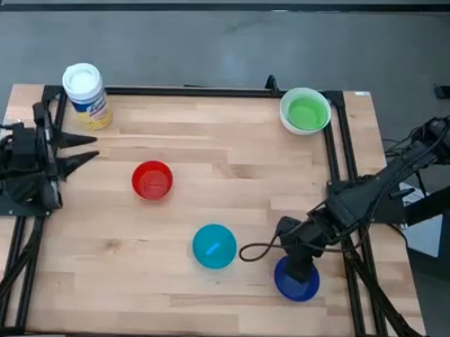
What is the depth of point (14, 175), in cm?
58.6
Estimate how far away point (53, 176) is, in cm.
57.9
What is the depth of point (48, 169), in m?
0.581
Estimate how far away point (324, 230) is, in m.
0.733
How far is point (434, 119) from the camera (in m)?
0.716
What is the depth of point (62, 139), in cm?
60.2
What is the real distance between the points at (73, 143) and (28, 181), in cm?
36.6
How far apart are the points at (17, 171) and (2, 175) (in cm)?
2.5
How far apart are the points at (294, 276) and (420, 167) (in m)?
0.346
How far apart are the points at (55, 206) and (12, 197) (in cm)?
42.1
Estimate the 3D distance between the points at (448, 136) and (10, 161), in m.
0.801
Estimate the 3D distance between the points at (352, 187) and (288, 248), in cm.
28.6
